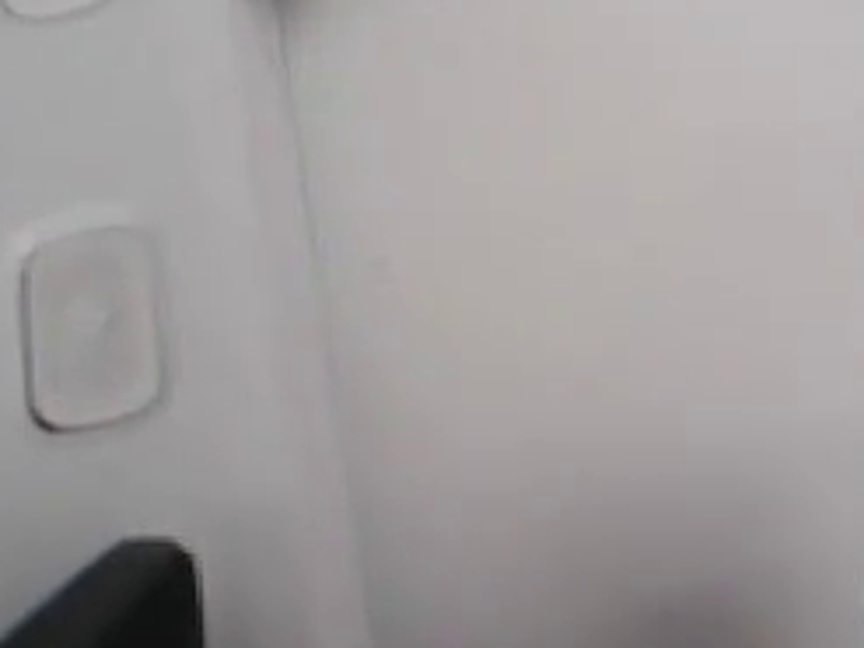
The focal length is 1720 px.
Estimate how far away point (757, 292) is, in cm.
17.2
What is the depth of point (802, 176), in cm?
17.7
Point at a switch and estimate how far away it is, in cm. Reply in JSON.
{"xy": [85, 281], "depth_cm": 15.0}
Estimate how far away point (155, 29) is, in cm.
16.1
